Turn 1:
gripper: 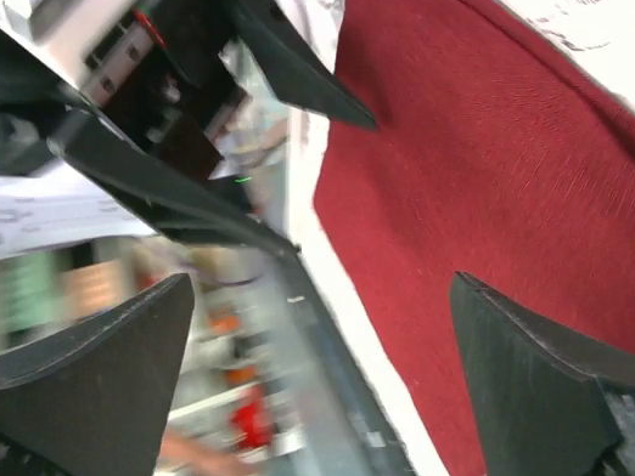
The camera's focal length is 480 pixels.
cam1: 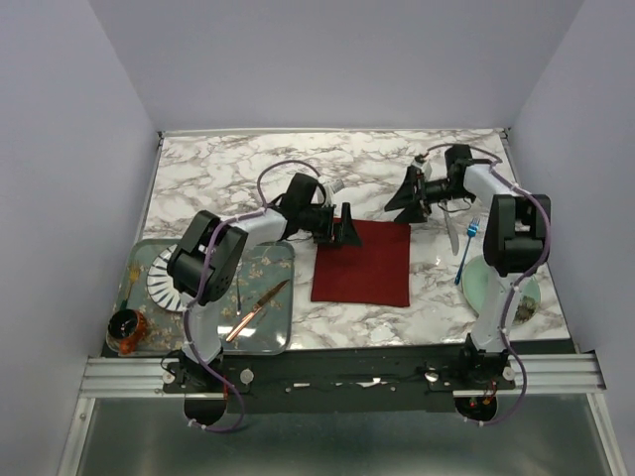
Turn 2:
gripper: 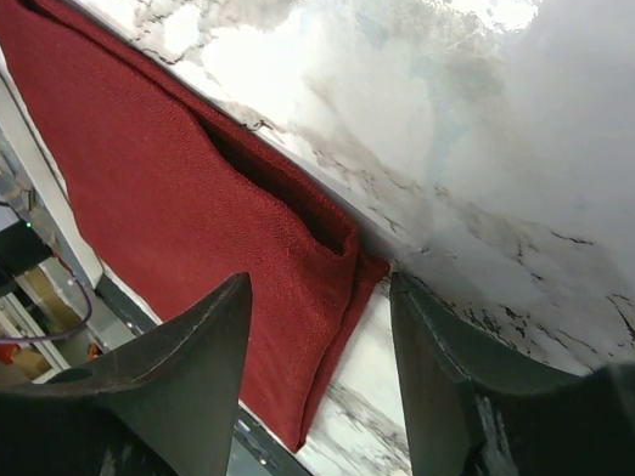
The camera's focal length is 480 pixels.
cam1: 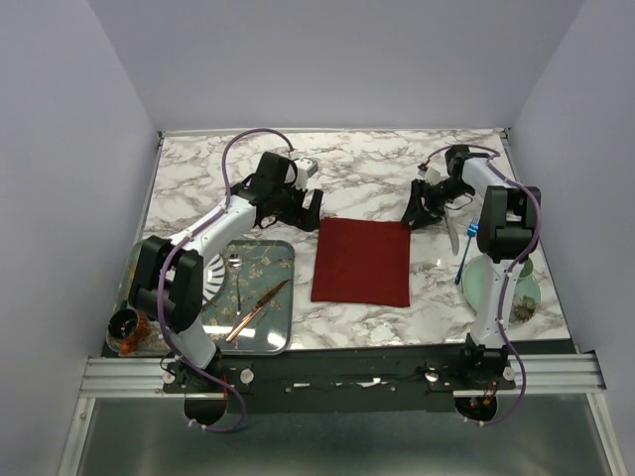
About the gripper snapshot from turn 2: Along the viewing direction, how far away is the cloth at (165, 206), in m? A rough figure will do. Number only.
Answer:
0.24
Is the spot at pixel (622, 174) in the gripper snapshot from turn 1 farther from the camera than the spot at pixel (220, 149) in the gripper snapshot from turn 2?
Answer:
no
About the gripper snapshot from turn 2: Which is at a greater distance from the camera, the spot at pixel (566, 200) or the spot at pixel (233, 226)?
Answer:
spot at pixel (233, 226)
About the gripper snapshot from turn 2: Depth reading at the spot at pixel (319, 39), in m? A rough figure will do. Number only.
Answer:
0.11
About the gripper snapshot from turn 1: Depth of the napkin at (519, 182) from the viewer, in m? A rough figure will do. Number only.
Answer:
0.20
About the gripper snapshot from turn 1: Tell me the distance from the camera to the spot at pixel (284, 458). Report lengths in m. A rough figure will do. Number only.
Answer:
1.15
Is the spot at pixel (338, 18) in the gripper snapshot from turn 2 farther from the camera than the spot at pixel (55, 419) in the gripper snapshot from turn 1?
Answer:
yes
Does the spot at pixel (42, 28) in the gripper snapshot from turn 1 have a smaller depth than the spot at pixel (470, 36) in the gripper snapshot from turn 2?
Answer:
no
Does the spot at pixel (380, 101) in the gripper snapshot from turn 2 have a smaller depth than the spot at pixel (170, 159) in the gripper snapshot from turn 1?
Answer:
yes
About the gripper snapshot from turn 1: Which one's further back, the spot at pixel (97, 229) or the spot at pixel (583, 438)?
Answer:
spot at pixel (97, 229)
